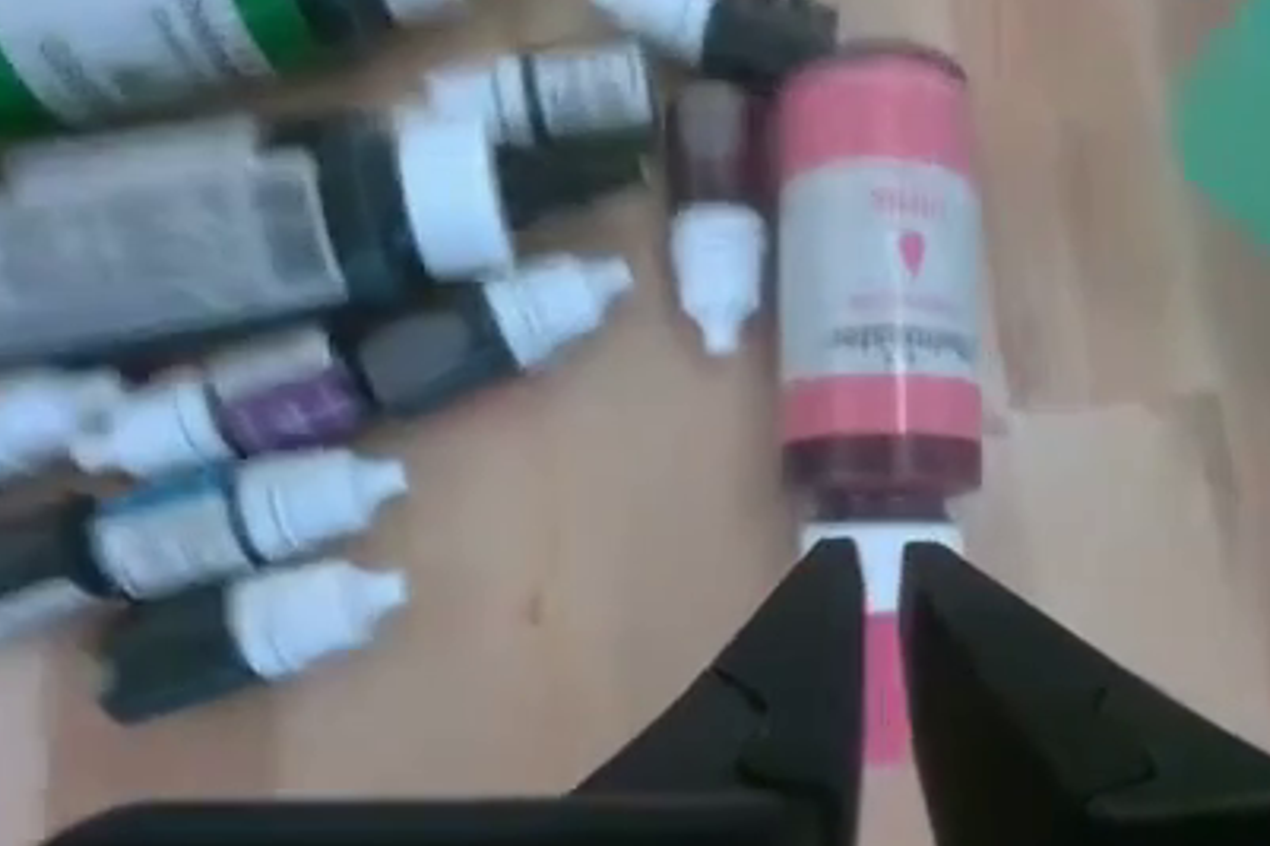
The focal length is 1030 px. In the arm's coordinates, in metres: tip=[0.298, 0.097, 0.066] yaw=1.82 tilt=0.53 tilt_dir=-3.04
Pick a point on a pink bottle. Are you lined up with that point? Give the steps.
Pink bottle: pixel (878, 286)
Going straight down, the gripper lands at: (800, 573)
Offset right in the picture ≈ 0.010 m
Offset up in the picture ≈ 0.046 m
Picture right, in the arm's axes = (cos(yaw), sin(yaw)) = (cos(1.82), sin(1.82)) = (-0.247, 0.969)
Picture up, in the arm's axes = (-sin(yaw), cos(yaw)) = (-0.969, -0.247)
Move = offset right * picture right + offset up * picture up = 0.010 * (-0.247, 0.969) + 0.046 * (-0.969, -0.247) = (-0.047, -0.002) m
Target = tip + move = (0.298, 0.097) + (-0.047, -0.002) = (0.251, 0.095) m
Distance to move = sqrt((-0.047)^2 + (-0.002)^2) = 0.047 m
Lined up (within 0.02 m)? 0.047 >= 0.02, so no
